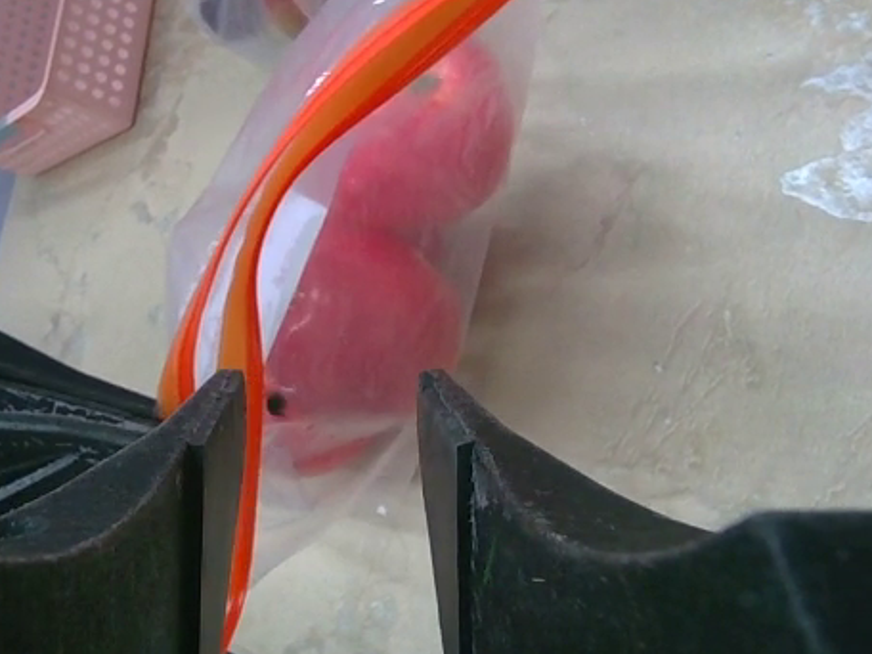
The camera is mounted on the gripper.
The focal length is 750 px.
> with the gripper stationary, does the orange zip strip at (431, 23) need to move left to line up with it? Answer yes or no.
yes
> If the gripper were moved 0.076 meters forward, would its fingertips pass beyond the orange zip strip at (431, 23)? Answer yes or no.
yes
